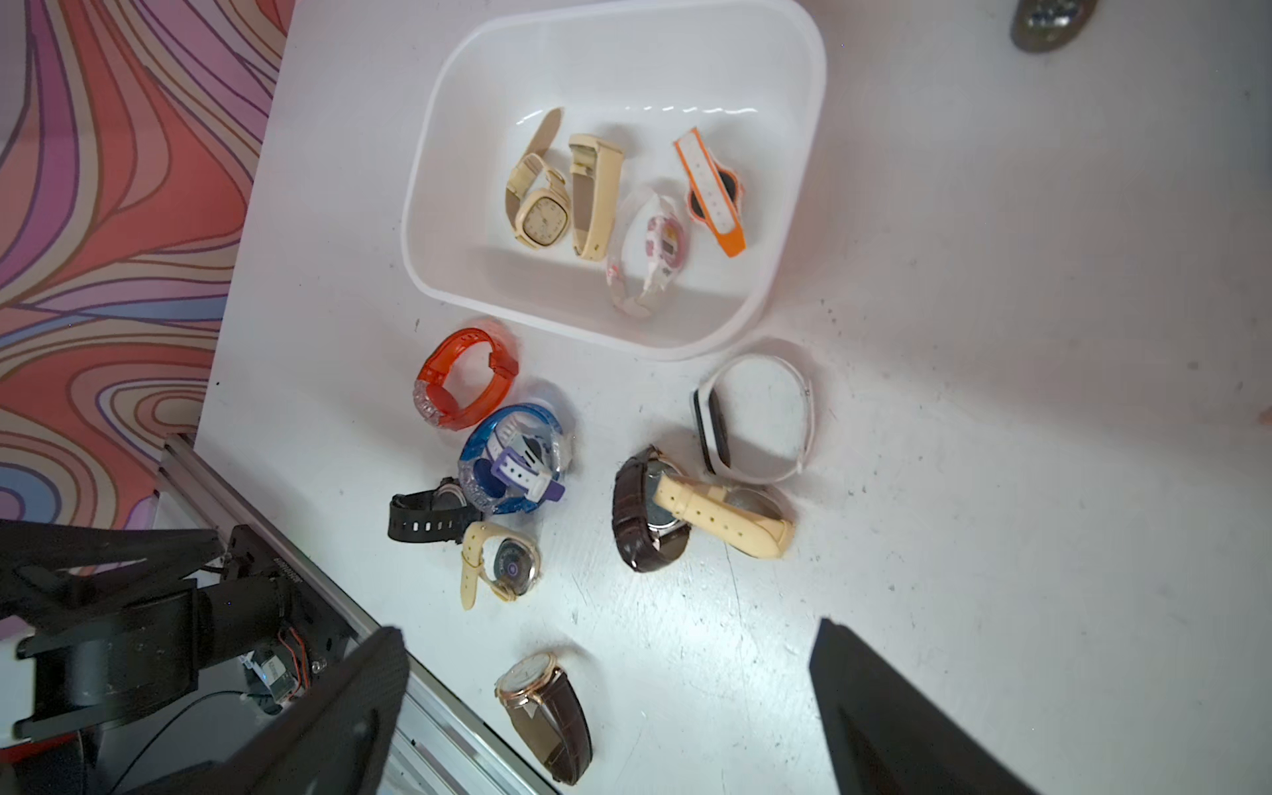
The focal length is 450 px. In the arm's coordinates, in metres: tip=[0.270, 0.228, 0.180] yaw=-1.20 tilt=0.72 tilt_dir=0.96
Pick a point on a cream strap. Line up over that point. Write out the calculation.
Cream strap: pixel (688, 516)
Where the gripper would land: (738, 542)
Gap right in the image ~ -0.024 m
Gap up in the image ~ 0.010 m
Image right, in the arm's axes = (cos(yaw), sin(yaw)) = (cos(-1.20), sin(-1.20)) = (0.362, -0.932)
Image up, in the arm's axes = (-sin(yaw), cos(yaw)) = (0.932, 0.362)
Move = gap right * image right + gap up * image up = -0.024 * (0.362, -0.932) + 0.010 * (0.932, 0.362) = (0.001, 0.026) m
Goal = tip + move = (0.270, 0.228) + (0.001, 0.026) = (0.271, 0.254) m
Length of the move = sqrt(0.001**2 + 0.026**2) = 0.026 m
Lined up to begin with (within 0.02 m)? 0.026 >= 0.02, so no
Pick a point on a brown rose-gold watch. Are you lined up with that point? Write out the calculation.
Brown rose-gold watch: pixel (544, 715)
Where the gripper would land: (738, 542)
Gap right in the image ~ -0.122 m
Gap up in the image ~ -0.109 m
Image right, in the arm's axes = (cos(yaw), sin(yaw)) = (cos(-1.20), sin(-1.20)) = (0.362, -0.932)
Image up, in the arm's axes = (-sin(yaw), cos(yaw)) = (0.932, 0.362)
Move = gap right * image right + gap up * image up = -0.122 * (0.362, -0.932) + (-0.109) * (0.932, 0.362) = (-0.146, 0.074) m
Goal = tip + move = (0.270, 0.228) + (-0.146, 0.074) = (0.124, 0.302) m
Length of the move = sqrt((-0.146)**2 + 0.074**2) = 0.164 m
Lined up (within 0.02 m)? 0.164 >= 0.02, so no
